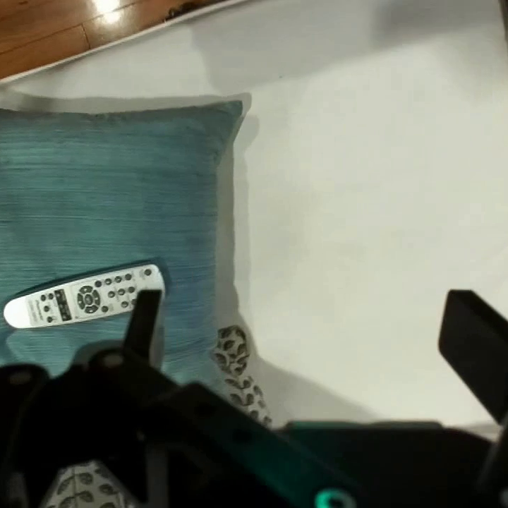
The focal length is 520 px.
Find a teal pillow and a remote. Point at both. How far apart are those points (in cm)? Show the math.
Teal pillow: pixel (77, 192), depth ≈ 54.1 cm
Remote: pixel (87, 298), depth ≈ 53.6 cm
Gap across the image ≈ 11.1 cm
Depth gap = 54.1 - 53.6 = 0.5 cm
Total distance = sqrt(gap across the image^2 + depth gap^2) = sqrt(11.1^2 + 0.5^2) = 11.1 cm
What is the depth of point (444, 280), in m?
0.656
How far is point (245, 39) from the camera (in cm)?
61.4
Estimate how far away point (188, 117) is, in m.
0.563
